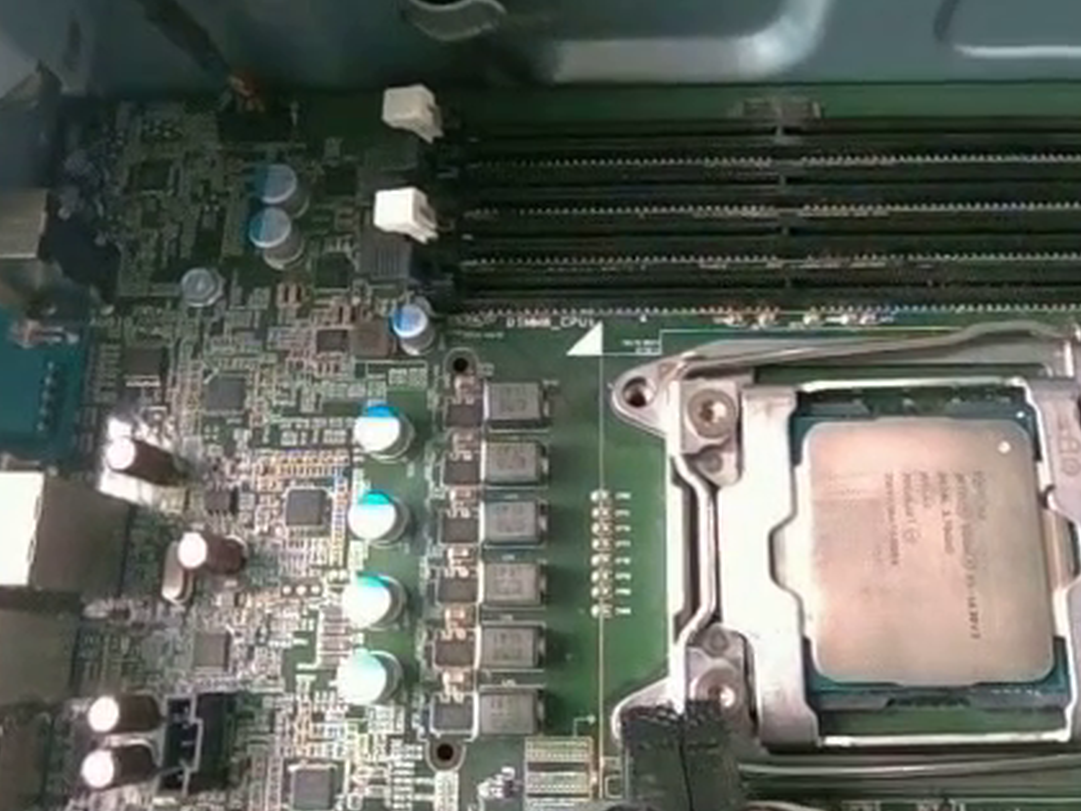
Input: Is the cpu over 2 centimeters across?
(A) No (B) Yes
Output: B
Input: Which direction, right or left, gets the cpu over to the metal bracket?
(A) right (B) left
Output: B
Input: From the camera's view, to reach the motherboard at (x=567, y=580), which way must the metal bracket travel horizontally?
(A) left (B) right
Output: A
